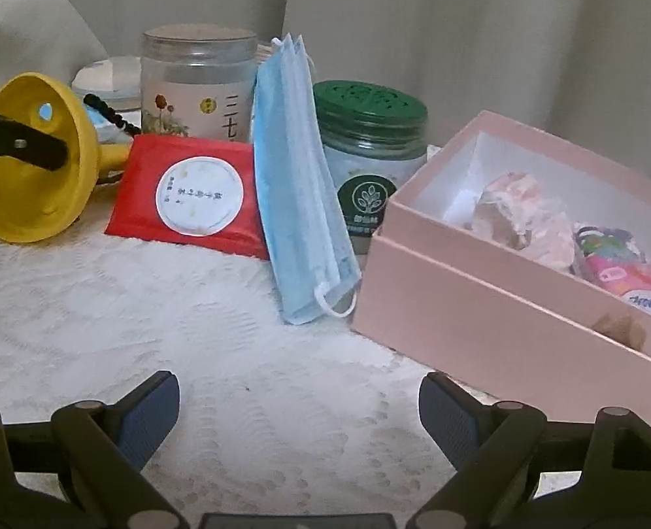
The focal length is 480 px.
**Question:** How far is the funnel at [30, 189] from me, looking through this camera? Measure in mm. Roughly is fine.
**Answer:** 254 mm.

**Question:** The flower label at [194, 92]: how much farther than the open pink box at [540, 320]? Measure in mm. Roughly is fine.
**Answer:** 100 mm.

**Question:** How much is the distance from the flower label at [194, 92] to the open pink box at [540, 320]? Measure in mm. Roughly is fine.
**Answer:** 226 mm.

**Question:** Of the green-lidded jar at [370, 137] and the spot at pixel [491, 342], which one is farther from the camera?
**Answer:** The green-lidded jar at [370, 137].

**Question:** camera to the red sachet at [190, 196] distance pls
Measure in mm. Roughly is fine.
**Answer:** 266 mm.

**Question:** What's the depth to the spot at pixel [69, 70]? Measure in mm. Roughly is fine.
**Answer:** 436 mm.

